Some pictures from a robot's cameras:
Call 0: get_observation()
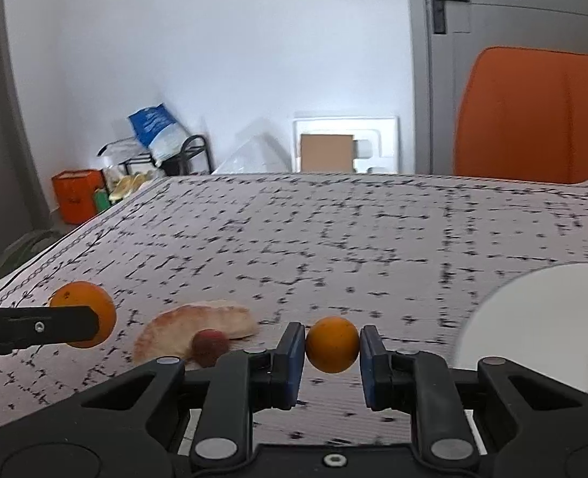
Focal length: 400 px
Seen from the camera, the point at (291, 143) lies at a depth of 1782 mm.
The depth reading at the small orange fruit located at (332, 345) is 125 mm.
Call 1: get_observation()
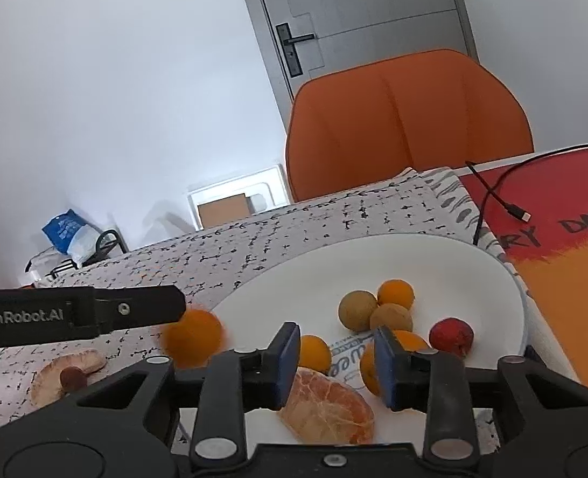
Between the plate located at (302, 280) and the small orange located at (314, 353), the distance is 84 mm.
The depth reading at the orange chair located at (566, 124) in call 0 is 583 mm.
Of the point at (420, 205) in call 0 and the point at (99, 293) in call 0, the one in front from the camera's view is the point at (99, 293) in call 0.
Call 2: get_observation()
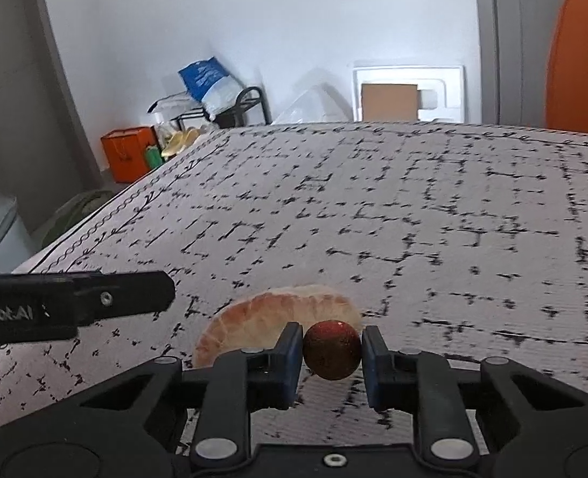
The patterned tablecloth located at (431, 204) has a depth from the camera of 274 mm.
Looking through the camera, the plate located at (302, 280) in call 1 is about 302 mm away.
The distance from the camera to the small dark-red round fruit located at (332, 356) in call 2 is 122 mm.
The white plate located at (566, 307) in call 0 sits 201 mm from the camera.
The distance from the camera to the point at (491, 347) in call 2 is 169 mm.
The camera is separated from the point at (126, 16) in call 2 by 1907 mm.
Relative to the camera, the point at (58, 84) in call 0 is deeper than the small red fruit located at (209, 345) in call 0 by 1877 mm.
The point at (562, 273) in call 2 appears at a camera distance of 190 mm.
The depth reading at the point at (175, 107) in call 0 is 1947 mm.
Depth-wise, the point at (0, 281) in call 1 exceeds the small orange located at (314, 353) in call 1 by 2022 mm.
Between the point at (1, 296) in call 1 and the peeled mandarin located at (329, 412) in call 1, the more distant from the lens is the peeled mandarin located at (329, 412) in call 1.
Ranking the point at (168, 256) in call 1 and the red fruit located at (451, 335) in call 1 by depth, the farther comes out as the point at (168, 256) in call 1.
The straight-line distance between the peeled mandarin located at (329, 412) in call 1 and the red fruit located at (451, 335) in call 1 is 75 mm.
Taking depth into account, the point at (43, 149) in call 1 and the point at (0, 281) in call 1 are 1106 mm apart.
